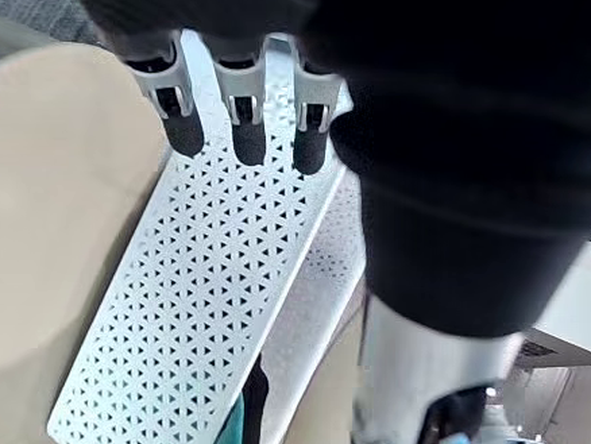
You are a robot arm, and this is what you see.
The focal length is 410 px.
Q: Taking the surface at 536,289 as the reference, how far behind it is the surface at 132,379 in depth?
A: 21.9 centimeters
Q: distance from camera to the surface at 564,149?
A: 5.3 centimeters
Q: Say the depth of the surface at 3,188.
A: 22.0 centimeters
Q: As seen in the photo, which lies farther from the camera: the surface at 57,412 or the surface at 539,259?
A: The surface at 57,412
